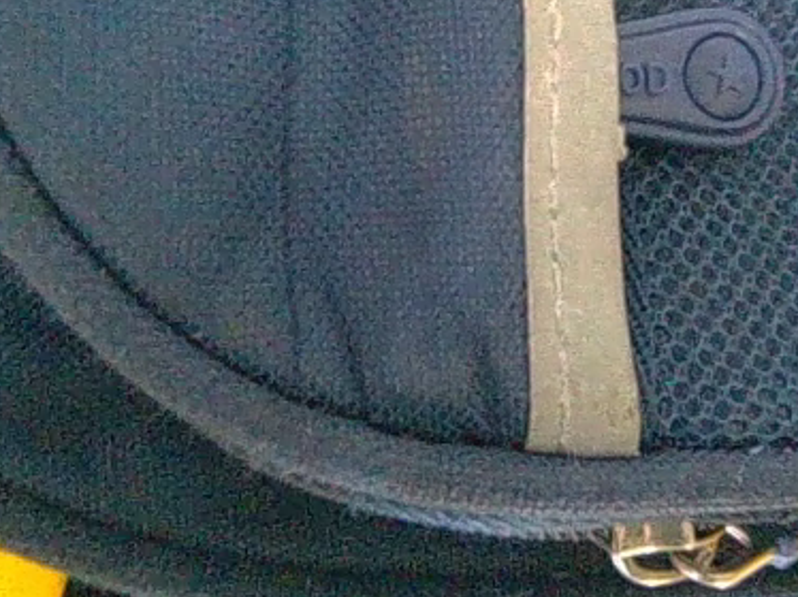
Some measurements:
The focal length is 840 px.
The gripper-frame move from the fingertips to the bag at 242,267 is 25 millimetres left, 27 millimetres up and 4 millimetres forward.
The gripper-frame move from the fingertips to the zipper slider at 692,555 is 22 millimetres right, 3 millimetres down and 5 millimetres back.
